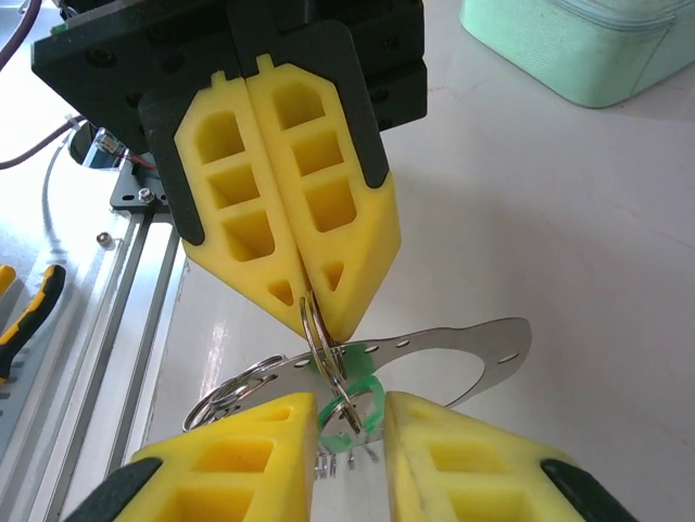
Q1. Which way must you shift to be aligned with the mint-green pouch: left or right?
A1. right

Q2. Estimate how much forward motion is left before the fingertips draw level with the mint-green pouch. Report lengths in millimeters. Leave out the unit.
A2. 356

